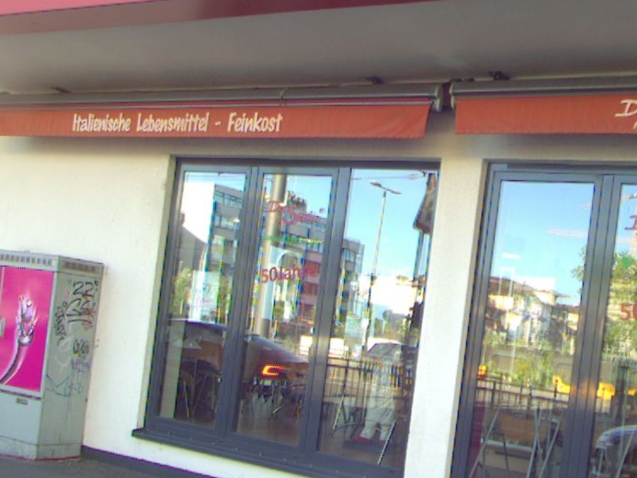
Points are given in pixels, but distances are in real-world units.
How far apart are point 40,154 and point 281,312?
6.34 m

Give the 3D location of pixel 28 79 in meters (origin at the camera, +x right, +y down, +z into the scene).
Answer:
(-2.60, -1.36, 8.71)

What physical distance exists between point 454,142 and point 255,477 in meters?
2.97

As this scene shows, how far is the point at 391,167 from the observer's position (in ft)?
22.8

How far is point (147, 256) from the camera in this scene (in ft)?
26.8

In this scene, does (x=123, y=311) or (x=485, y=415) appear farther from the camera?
(x=123, y=311)

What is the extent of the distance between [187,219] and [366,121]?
7.96 feet

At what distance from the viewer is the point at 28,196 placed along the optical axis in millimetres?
9179

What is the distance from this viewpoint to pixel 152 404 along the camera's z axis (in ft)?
26.1

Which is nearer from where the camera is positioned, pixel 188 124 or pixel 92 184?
pixel 188 124

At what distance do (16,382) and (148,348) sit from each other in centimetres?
119

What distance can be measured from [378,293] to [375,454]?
10250 millimetres

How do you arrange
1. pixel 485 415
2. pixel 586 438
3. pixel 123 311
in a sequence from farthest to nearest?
pixel 123 311
pixel 485 415
pixel 586 438

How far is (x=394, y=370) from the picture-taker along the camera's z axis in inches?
303

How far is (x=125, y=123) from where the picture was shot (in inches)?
315

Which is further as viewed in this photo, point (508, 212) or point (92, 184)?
point (92, 184)

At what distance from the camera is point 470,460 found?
6.32 m

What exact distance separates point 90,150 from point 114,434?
2.55 meters

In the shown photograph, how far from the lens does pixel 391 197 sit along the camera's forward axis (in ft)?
49.8

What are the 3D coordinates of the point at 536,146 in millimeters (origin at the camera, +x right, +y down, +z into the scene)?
(1503, -610, 6221)

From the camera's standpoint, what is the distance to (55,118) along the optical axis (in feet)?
27.8

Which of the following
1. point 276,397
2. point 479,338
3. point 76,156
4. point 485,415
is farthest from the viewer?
point 276,397

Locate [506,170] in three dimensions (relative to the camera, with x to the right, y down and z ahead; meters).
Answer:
(1.34, -0.46, 6.41)
